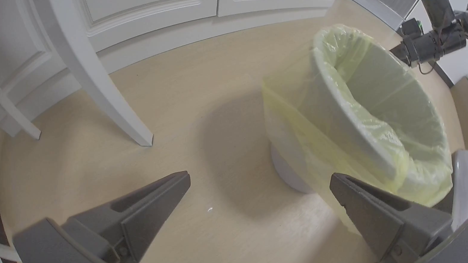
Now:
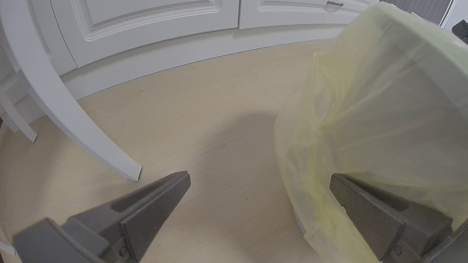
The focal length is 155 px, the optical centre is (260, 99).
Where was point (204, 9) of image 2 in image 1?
[188, 2]
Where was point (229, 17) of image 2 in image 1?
[209, 8]
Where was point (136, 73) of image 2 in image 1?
[129, 60]
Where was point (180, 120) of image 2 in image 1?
[176, 96]
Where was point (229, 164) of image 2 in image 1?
[219, 125]
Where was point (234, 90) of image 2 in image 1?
[216, 70]
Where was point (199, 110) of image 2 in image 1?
[190, 87]
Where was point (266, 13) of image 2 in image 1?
[240, 2]
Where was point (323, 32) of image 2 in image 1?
[292, 15]
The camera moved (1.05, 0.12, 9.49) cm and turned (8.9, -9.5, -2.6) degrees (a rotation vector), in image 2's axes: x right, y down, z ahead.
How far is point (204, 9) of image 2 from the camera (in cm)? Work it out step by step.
Same point in image 1: (188, 2)
Lens distortion: too large to triangulate
Depth: about 30.8 cm
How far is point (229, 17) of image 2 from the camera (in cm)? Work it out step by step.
Same point in image 1: (209, 8)
Lens distortion: too large to triangulate
Depth: about 35.5 cm
